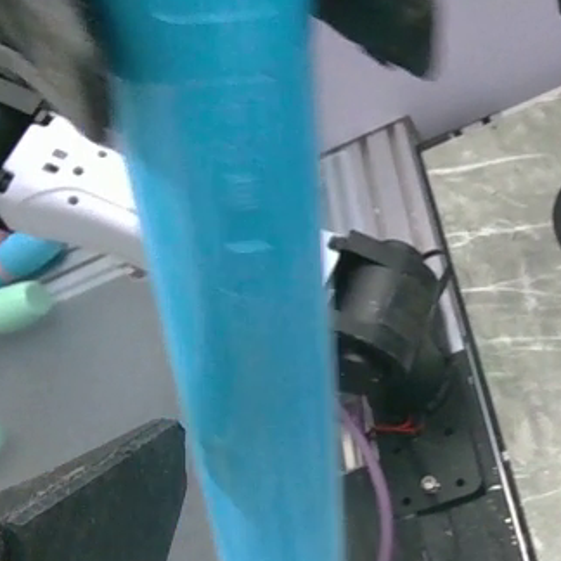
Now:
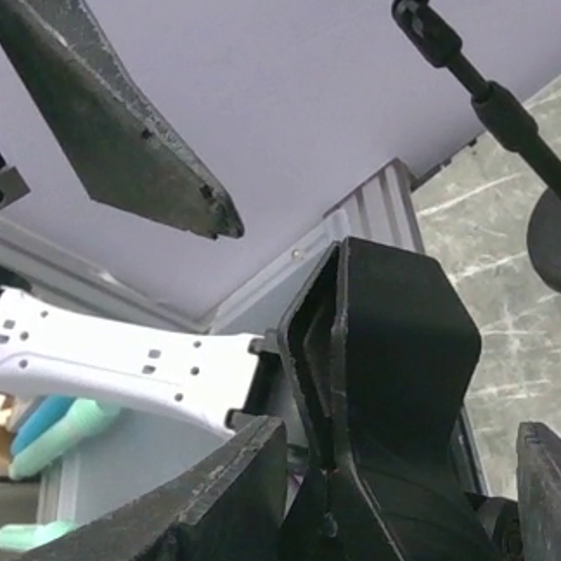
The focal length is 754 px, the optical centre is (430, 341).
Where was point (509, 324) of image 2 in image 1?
[526, 284]
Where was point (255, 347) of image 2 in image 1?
[336, 244]
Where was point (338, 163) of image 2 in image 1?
[353, 107]
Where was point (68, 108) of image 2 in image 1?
moved
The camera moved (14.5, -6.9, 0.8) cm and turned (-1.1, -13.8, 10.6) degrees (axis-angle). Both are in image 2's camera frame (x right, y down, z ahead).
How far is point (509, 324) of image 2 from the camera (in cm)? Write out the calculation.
Match in image 1: (526, 284)
Lens distortion: small
Corrected for the turn = (526, 284) rotated by (1.1, 13.8, -10.6) degrees = (705, 230)
Disparity in x = 705 - 509 = 196 px
Pixels from centre = 705 - 430 = 275 px
Depth = (focal length * move right - pixels from centre * move ahead) / disparity = (754 * 14.5 - 275 * 0.8) / 196 = (10933 - 220) / 196 = 10713 / 196 = 54.7 cm
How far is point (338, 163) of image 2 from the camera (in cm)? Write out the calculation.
Match in image 1: (353, 107)
Lens distortion: small
Corrected for the turn = (353, 107) rotated by (1.1, 13.8, -10.6) degrees = (491, 93)
Disparity in x = 491 - 338 = 153 px
Pixels from centre = 491 - 430 = 61 px
Depth = (focal length * move right - pixels from centre * move ahead) / disparity = (754 * 14.5 - 61 * 0.8) / 153 = (10933 - 48.8) / 153 = 10884.2 / 153 = 71.1 cm
